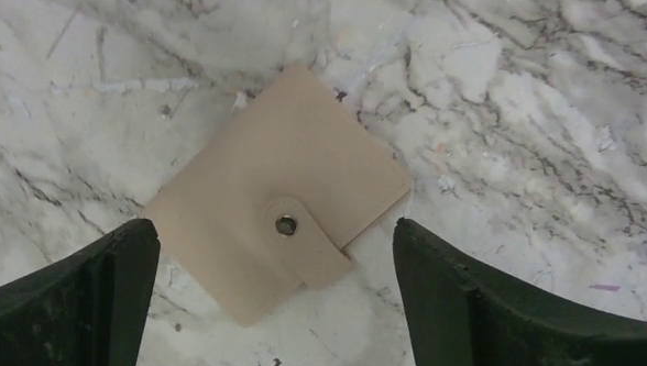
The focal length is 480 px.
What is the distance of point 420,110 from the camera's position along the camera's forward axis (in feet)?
0.705

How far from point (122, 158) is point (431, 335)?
0.178 meters

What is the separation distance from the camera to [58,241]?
0.239 meters

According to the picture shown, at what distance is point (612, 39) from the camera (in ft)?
0.671

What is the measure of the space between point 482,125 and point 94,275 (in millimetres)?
171

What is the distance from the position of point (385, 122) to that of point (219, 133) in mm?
76

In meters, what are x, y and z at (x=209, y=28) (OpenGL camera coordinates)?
(-0.053, 0.072, -0.217)

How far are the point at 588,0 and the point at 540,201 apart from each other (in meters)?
0.087

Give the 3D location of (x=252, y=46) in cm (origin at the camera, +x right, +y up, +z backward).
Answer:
(-3.3, 6.3, -21.7)

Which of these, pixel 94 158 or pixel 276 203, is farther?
pixel 94 158

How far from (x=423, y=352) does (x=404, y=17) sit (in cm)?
14.6

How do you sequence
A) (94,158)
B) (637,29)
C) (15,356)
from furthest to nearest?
(94,158), (637,29), (15,356)

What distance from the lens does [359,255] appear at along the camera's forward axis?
0.226 m

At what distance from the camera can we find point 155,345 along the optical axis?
24.2cm

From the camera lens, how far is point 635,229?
0.214 m

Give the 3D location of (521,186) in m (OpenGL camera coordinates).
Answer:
(0.086, -0.001, -0.216)

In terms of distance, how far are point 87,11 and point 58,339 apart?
189 mm

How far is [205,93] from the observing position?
0.728 ft

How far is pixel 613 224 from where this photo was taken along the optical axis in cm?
21.5

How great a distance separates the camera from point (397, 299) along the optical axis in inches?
8.97

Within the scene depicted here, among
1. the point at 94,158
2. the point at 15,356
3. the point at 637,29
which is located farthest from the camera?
the point at 94,158

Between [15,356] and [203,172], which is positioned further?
[203,172]

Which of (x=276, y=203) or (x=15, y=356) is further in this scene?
(x=276, y=203)
